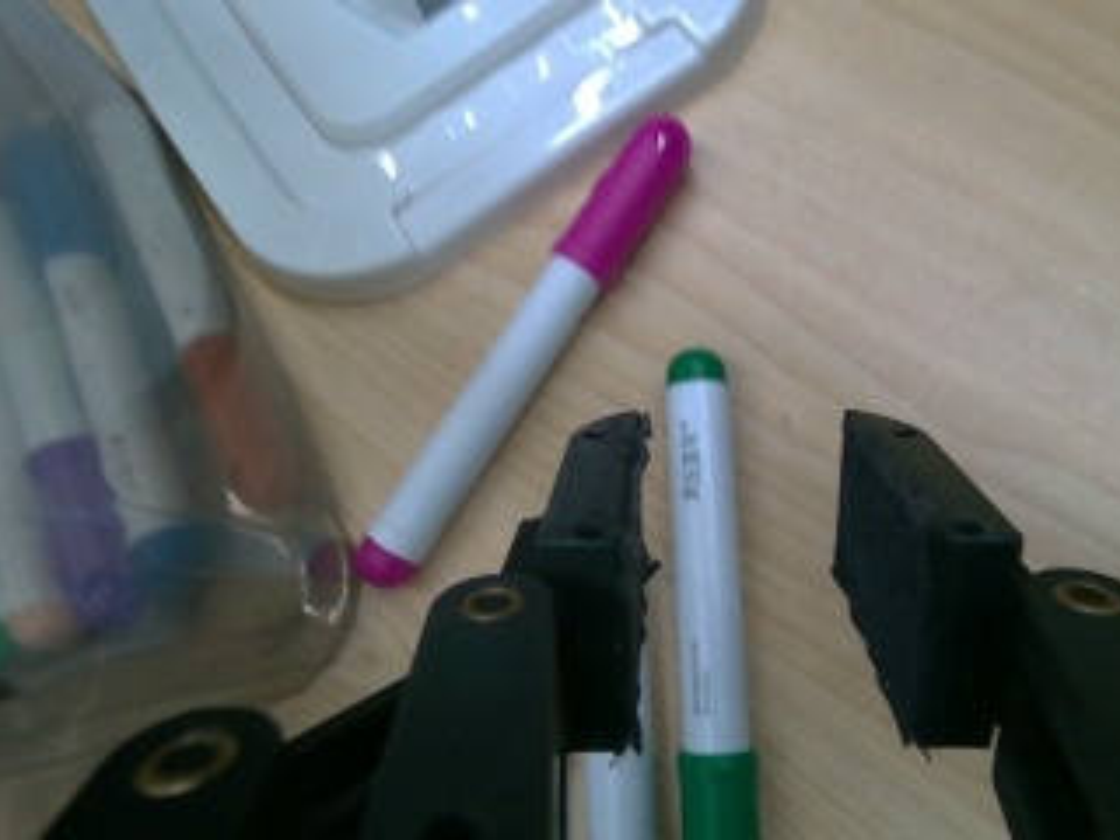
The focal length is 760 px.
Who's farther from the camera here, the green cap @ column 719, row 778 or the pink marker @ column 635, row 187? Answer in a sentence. The more distant is the pink marker.
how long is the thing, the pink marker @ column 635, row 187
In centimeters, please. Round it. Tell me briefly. Probably 14 centimetres.
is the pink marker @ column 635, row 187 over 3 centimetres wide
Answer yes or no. No.
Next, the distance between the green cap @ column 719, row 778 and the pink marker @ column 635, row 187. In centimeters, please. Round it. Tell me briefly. Close to 14 centimetres.
